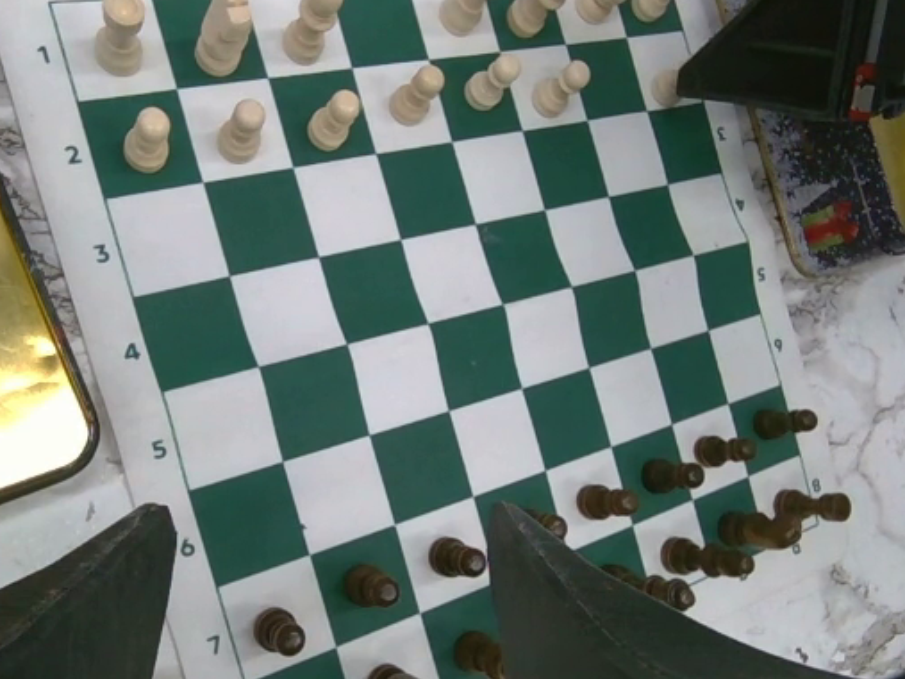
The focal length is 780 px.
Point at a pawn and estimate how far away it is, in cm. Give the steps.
Location: (556, 88)
Endpoints: (537, 110), (585, 62)
Size in the image = sqrt((585 - 537)**2 + (110 - 62)**2) = 68 px
Actual size ~ 2.8 cm
Distance from the camera = focal length * actual size / size in the image = 780 * 2.8 / 68 = 32.1 cm
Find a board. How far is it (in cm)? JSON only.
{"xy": [423, 320], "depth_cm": 32.1}
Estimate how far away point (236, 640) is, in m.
0.285
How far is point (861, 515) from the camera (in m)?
0.405
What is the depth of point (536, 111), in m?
0.351
